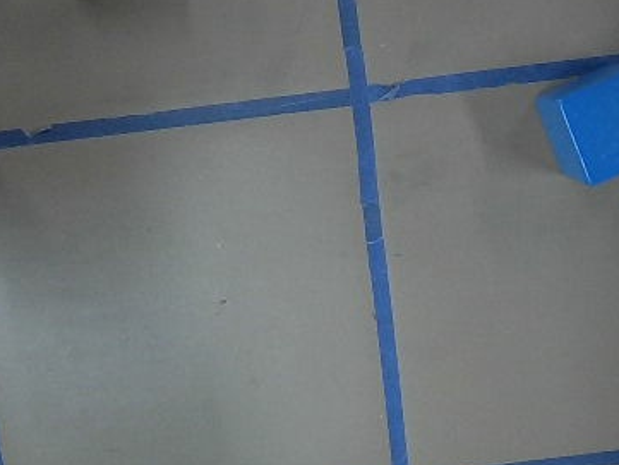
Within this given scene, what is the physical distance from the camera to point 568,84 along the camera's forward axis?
1.408ft

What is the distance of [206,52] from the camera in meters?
0.45

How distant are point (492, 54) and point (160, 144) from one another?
194 mm

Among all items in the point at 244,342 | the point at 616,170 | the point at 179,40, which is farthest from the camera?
the point at 244,342

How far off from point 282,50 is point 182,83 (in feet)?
0.19

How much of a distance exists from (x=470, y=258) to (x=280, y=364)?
13.0cm

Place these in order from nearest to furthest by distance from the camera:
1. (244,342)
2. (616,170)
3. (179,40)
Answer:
(616,170) < (179,40) < (244,342)

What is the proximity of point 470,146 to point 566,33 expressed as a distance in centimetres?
8.1

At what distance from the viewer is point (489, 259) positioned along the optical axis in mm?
463

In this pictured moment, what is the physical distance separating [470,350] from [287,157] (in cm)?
15.9

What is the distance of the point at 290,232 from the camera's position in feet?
1.52

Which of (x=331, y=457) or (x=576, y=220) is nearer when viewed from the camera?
(x=576, y=220)

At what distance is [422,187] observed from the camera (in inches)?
17.97

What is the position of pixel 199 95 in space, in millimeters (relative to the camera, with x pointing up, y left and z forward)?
(77, 61, 451)

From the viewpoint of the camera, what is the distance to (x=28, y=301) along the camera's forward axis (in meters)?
0.48

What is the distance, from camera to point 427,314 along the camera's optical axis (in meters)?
0.47

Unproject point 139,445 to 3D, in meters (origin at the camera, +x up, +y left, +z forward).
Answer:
(-0.129, 0.103, 0.491)

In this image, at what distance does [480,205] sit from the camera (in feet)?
1.50

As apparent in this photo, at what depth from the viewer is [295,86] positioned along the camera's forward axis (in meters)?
0.45

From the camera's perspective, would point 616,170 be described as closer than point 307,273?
Yes

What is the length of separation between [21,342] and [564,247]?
0.33 metres

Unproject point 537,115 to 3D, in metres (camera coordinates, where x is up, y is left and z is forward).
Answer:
(0.066, -0.129, 0.447)

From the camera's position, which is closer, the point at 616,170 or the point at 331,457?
the point at 616,170
